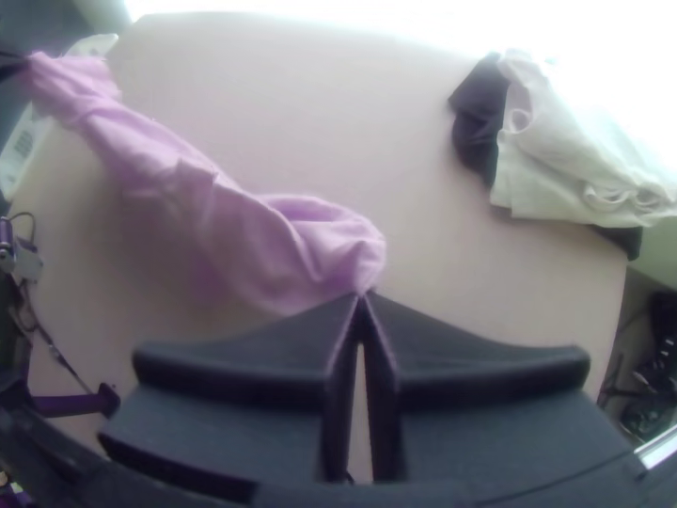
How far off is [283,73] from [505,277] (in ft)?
1.45

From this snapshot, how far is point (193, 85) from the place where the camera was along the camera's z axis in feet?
1.56

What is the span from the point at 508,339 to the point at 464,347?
0.33 m

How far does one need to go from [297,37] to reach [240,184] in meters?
0.30

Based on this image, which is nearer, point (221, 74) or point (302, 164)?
point (302, 164)

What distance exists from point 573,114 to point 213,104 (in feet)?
1.69

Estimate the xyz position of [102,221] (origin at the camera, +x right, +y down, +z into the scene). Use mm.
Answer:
(-390, -39, 428)

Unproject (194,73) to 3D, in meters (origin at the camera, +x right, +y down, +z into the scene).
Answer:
(-0.275, -0.320, 0.485)

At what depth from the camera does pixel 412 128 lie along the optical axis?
1.323 ft

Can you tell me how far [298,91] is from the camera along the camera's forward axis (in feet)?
1.45

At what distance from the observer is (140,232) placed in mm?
412

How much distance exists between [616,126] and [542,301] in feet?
0.84

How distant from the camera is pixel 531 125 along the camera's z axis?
281 millimetres

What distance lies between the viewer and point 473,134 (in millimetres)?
364

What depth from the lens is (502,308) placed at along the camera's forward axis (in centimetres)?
33.3

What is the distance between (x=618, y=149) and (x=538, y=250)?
0.571ft

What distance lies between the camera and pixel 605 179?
0.28 m

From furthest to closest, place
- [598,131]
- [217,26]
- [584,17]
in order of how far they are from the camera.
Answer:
1. [217,26]
2. [584,17]
3. [598,131]

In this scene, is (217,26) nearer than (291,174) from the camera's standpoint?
No

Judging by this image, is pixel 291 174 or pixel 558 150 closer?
pixel 558 150

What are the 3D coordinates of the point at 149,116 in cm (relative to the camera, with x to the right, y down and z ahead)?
(-34.9, -23.4, 47.2)

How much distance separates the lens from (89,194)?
44.8cm

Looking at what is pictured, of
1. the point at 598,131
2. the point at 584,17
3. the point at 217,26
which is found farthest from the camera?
the point at 217,26
